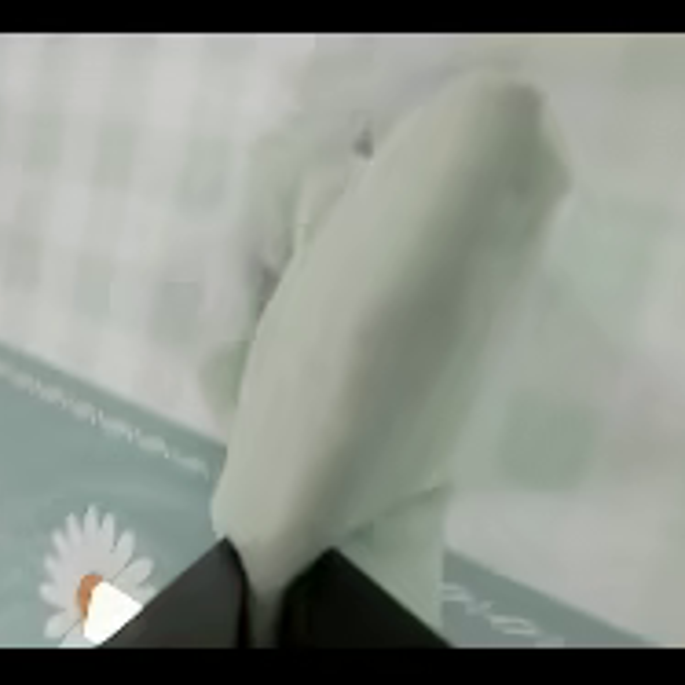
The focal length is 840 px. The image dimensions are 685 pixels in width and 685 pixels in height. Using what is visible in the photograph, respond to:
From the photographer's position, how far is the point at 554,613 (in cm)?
36.2

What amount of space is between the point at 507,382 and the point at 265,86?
0.670ft

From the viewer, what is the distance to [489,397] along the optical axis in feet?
1.237

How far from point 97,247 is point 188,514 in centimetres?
18.7

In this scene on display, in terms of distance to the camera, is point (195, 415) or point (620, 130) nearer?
point (620, 130)

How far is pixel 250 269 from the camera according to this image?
0.464m

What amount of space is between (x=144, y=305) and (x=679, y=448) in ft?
1.044

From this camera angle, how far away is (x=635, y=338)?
34.1 centimetres

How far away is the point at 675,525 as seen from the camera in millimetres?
335

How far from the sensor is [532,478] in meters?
0.367

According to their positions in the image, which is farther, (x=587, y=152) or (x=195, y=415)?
(x=195, y=415)

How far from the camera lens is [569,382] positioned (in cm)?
35.7

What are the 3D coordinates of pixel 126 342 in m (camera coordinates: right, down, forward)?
(-0.138, 0.000, 0.529)

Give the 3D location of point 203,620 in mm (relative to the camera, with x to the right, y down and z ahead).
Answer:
(-23, 46, 136)

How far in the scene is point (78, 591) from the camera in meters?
0.553

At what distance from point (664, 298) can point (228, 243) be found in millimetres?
235

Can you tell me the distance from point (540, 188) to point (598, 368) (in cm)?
7.8

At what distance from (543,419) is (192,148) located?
0.843 feet

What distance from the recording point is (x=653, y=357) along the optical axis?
1.108 ft

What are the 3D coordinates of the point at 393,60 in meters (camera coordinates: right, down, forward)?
(0.023, -0.130, 0.399)
